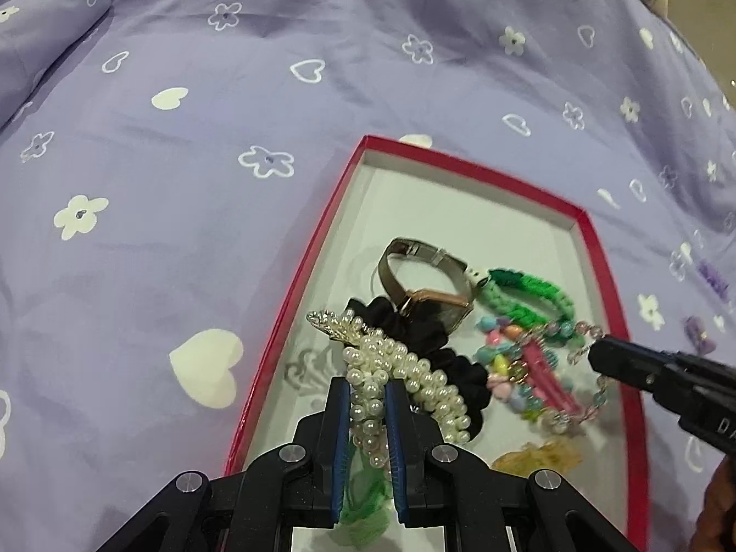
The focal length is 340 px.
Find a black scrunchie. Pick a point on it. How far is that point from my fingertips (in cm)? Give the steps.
Where the fingertips would meet: pixel (365, 391), depth ≈ 13.1 cm
Black scrunchie: pixel (423, 334), depth ≈ 16.8 cm
Ahead = object depth − fingertip depth = 16.8 − 13.1 = 3.7 cm
Right of the fingertips ≈ 2.9 cm
Down from the fingertips ≈ -1.9 cm
Total distance = √(ahead² + right² + down²) = √(3.7² + 2.9² + (-1.9)²) = 5.1 cm
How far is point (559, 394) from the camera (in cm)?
16.5
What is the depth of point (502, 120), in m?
0.32
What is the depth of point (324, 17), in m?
0.28
